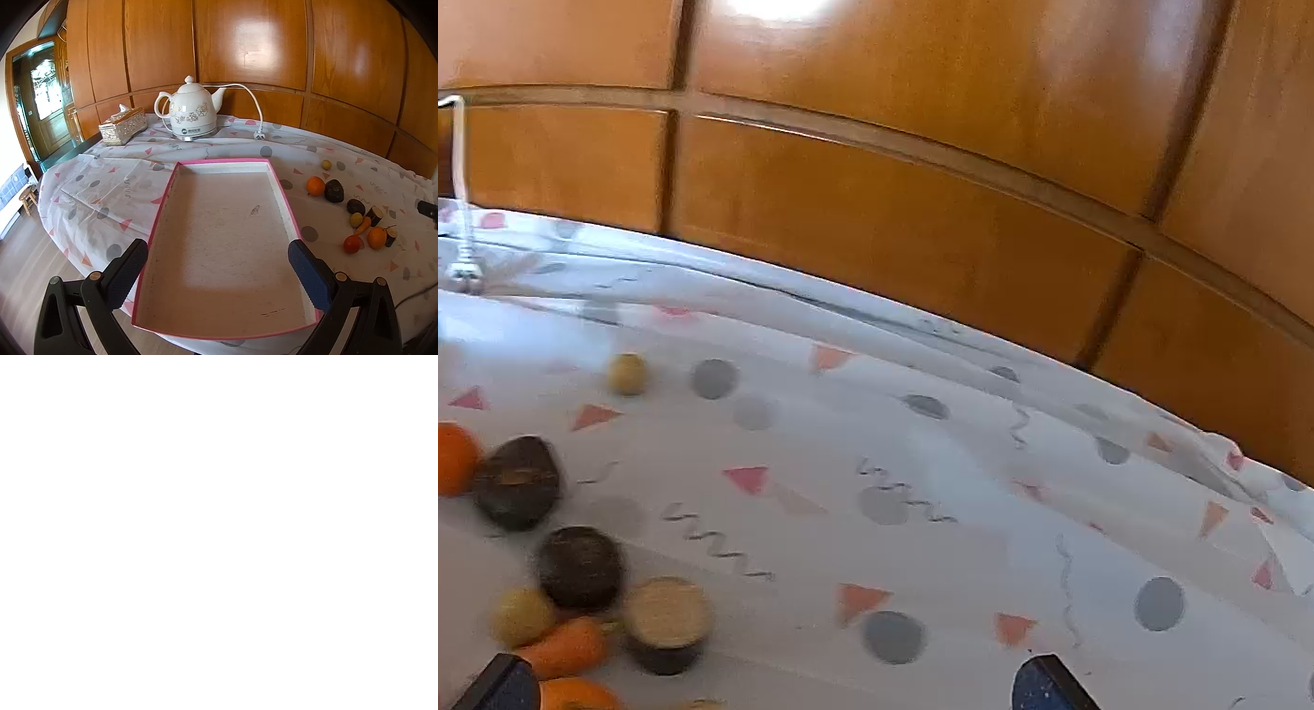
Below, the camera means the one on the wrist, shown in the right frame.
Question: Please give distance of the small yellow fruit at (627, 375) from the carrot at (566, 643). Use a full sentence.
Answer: A string stretched from the small yellow fruit at (627, 375) to the carrot at (566, 643) would measure 0.189 meters.

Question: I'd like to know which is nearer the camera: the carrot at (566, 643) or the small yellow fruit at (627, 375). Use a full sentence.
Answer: Measured from the camera, the closer of the carrot at (566, 643) and the small yellow fruit at (627, 375) is the carrot.

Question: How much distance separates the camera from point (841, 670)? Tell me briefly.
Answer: The camera is separated from point (841, 670) by 0.227 meters.

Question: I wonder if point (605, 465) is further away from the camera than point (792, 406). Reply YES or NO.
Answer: NO.

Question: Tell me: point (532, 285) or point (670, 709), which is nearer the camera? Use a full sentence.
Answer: Of point (532, 285) and point (670, 709), nearest the camera position is point (670, 709).

